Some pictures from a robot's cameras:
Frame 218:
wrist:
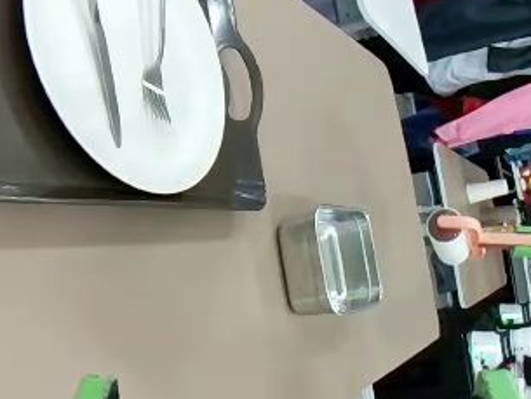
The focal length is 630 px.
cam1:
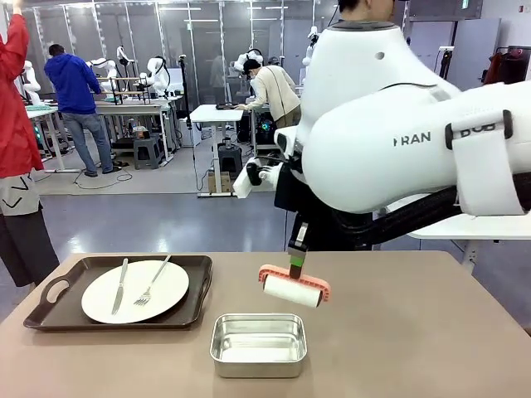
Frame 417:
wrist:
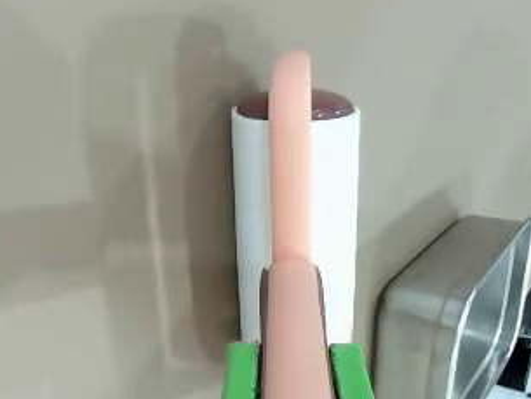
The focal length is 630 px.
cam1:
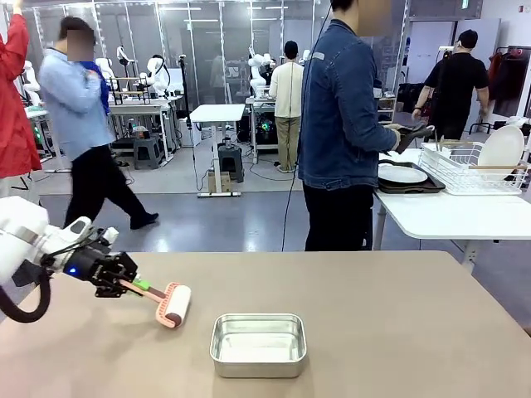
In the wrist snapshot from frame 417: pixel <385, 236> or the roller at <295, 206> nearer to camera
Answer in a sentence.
The roller at <295, 206> is closest.
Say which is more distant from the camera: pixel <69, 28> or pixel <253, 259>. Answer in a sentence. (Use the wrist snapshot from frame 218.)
The farther one is pixel <253, 259>.
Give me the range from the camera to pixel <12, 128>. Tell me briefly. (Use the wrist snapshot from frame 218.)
Estimated at 40.5 centimetres.
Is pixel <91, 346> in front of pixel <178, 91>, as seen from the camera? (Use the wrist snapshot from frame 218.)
Yes
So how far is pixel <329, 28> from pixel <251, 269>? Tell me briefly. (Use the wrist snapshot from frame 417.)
Close to 11.2 centimetres.
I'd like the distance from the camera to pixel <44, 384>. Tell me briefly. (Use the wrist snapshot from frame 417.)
17.3 centimetres, roughly.
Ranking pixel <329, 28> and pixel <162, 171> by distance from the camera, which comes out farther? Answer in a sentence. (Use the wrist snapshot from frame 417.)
Pixel <329, 28> is the farther one.
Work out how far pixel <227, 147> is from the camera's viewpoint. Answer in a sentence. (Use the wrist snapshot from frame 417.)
The camera is 22.5 centimetres from pixel <227, 147>.
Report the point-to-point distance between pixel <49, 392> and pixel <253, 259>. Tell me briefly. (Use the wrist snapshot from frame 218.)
About 30.8 centimetres apart.
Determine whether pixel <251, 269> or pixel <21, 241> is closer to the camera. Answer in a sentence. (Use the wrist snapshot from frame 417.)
Pixel <21, 241> is closer to the camera.
